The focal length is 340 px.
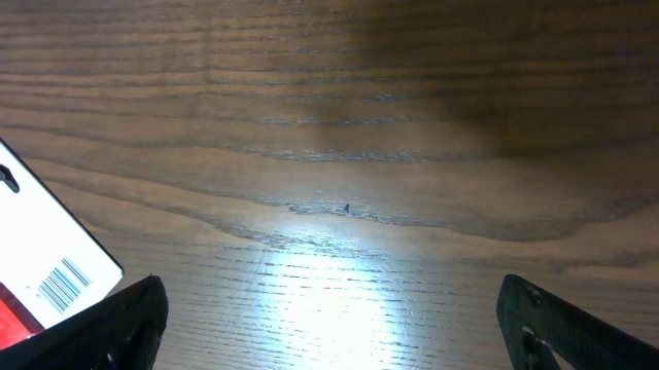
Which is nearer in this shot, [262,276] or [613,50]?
[613,50]

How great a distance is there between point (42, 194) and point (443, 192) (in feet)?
0.750

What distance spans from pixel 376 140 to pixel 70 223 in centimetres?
18.8

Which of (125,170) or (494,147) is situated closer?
(494,147)

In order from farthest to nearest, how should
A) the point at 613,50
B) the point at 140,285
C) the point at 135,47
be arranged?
the point at 135,47 > the point at 613,50 > the point at 140,285

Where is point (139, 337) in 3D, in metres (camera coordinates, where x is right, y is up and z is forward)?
(-0.047, -0.039, 0.083)

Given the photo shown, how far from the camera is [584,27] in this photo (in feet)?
0.414

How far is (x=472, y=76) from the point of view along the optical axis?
0.454 feet

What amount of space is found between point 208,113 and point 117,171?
67 mm

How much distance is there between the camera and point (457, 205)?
149 millimetres

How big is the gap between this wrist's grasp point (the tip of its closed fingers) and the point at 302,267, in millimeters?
78

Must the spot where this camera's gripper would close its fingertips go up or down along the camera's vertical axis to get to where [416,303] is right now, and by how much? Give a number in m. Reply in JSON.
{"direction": "down", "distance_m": 0.023}

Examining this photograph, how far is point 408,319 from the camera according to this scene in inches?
6.42

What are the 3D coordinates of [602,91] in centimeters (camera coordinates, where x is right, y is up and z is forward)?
(10.8, 3.6, 12.9)

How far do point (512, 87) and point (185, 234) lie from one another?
0.572ft

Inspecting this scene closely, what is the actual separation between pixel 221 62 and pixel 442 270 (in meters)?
0.145

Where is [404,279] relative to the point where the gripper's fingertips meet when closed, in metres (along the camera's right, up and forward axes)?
(0.037, -0.011, 0.065)

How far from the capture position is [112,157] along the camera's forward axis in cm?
18.5

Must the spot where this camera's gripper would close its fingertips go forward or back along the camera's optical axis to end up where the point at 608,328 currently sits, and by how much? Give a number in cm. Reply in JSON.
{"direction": "back", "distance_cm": 3.0}

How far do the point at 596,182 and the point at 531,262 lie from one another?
0.137 feet

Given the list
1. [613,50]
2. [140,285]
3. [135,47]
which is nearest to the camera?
[140,285]

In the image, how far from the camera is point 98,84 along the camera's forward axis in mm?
179

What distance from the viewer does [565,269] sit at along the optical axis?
0.143 meters

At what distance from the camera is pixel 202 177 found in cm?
17.5

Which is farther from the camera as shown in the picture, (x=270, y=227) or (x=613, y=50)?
(x=270, y=227)

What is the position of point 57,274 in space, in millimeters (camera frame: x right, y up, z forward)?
(-165, -56, 203)

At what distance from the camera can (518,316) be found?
0.280ft
